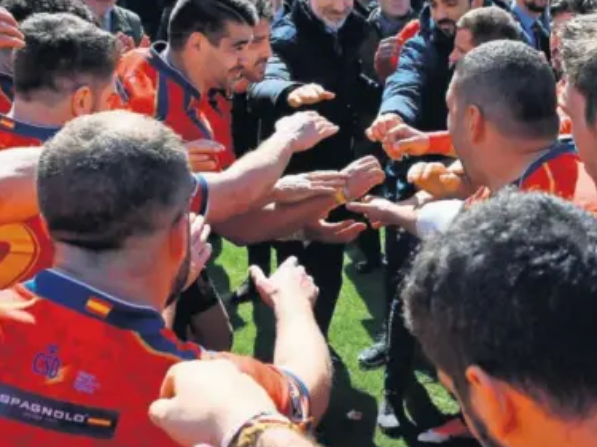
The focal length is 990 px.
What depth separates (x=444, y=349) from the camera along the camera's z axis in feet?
4.78

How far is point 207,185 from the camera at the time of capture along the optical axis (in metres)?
2.99

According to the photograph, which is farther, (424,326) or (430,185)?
(430,185)

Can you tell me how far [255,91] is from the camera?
16.3 feet

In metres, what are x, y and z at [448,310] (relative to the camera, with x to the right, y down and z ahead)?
(0.22, 0.13, 1.44)

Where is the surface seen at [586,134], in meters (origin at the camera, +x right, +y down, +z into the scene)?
(0.67, -0.21, 2.25)

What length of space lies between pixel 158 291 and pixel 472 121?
1473mm

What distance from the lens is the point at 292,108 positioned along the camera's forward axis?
4846 mm

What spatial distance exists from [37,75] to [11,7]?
1.40m

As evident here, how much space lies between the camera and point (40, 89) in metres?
3.15

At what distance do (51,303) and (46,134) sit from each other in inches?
51.7

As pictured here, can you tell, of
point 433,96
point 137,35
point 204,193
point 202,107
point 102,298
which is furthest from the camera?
point 137,35

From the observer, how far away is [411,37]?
5941 mm

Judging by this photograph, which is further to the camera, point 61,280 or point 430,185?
point 430,185

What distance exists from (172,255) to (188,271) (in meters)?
0.19

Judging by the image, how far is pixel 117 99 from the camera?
12.5 feet

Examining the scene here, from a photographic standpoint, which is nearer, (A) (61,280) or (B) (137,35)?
(A) (61,280)

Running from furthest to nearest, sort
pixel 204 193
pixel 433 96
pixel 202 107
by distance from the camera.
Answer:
pixel 433 96 > pixel 202 107 > pixel 204 193

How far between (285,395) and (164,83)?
2468mm

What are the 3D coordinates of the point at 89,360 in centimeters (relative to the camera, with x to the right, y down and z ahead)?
(-38, 25, 186)

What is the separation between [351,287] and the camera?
255 inches

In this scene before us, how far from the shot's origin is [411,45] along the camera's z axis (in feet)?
17.5

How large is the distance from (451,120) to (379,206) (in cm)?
38
